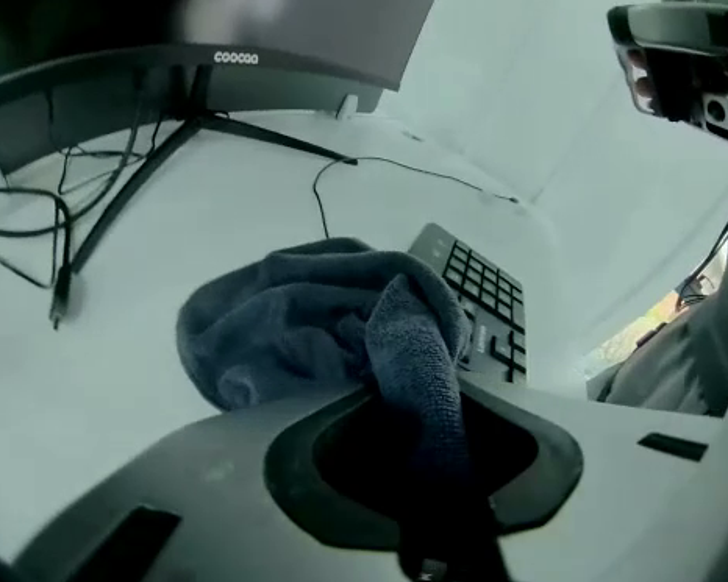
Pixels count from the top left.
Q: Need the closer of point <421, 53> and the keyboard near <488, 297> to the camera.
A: the keyboard near <488, 297>
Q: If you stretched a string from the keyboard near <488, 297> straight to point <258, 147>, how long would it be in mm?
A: approximately 316 mm
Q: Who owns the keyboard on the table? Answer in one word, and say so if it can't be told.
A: Unknown
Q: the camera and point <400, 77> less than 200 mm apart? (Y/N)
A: N
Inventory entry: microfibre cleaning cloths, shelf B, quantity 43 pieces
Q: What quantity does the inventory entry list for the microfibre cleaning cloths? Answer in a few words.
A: 43 pieces
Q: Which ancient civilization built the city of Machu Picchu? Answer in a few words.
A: The Inca
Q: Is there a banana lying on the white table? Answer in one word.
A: No
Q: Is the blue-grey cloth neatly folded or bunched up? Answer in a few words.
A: Bunched up
